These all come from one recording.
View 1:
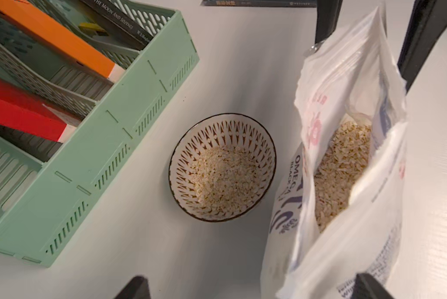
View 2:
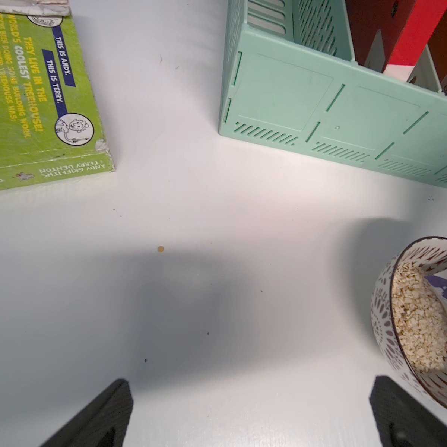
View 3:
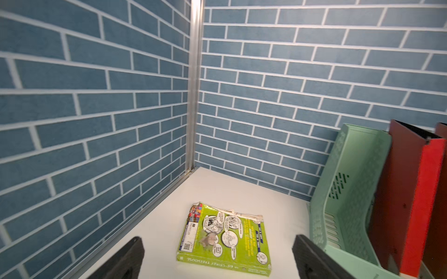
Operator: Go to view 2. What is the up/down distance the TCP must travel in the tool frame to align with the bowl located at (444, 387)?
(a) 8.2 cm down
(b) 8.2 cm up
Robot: a
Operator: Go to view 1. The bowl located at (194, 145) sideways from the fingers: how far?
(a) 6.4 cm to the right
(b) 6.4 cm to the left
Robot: b
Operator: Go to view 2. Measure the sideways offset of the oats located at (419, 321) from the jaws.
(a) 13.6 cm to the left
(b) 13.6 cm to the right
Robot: b
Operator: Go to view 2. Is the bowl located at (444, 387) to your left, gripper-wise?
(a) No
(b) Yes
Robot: a
